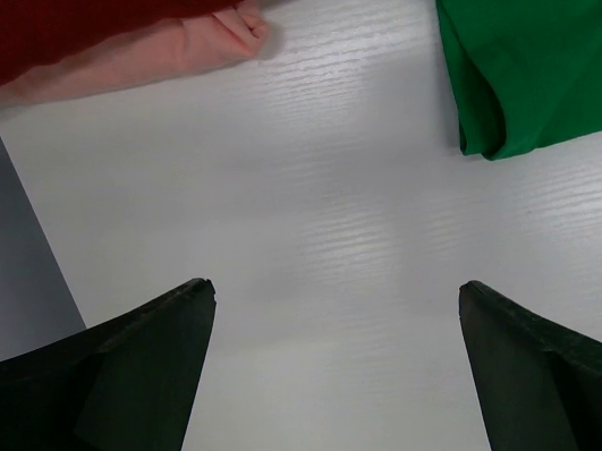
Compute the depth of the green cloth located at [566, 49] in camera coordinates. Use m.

0.19 m.

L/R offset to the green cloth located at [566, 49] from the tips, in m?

0.10 m right, approximately.

